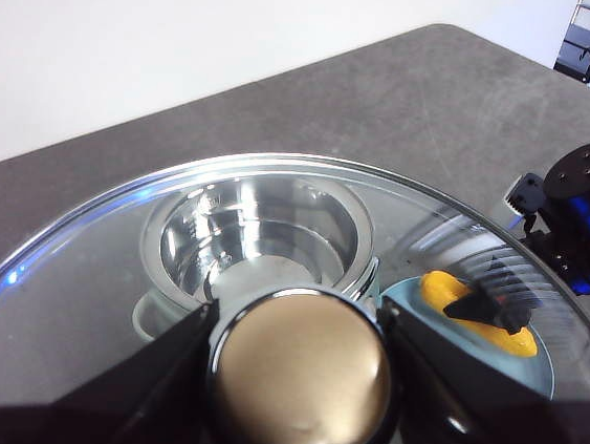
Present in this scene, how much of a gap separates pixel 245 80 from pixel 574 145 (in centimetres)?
60.9

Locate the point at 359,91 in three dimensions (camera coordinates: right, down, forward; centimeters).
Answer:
(12.7, -25.4, 92.6)

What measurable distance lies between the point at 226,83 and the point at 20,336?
0.813m

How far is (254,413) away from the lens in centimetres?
9.4

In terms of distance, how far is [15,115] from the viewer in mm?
746

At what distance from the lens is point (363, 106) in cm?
88.8

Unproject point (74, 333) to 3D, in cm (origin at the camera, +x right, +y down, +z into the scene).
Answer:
(-8.7, 4.4, 19.1)

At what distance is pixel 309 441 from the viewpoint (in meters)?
0.091

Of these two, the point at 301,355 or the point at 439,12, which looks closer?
the point at 301,355

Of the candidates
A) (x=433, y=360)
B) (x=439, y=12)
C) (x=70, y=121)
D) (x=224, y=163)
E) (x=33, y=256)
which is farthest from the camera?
(x=439, y=12)

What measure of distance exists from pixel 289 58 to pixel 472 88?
370 mm

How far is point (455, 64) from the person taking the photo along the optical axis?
1.005 m

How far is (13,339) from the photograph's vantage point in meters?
0.179

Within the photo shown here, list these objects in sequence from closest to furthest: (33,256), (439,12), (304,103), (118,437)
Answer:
(118,437)
(33,256)
(304,103)
(439,12)

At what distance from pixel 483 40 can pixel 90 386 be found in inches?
46.86

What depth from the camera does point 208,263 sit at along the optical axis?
20.1cm

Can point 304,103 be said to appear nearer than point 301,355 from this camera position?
No

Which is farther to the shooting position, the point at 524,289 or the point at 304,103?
the point at 304,103

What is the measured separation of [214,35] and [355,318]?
33.22 inches

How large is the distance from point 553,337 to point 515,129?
2.446 ft

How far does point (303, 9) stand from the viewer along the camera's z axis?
92.8 centimetres

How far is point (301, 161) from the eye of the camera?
206mm

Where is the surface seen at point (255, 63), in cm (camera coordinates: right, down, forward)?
(-7.9, -31.3, 93.9)
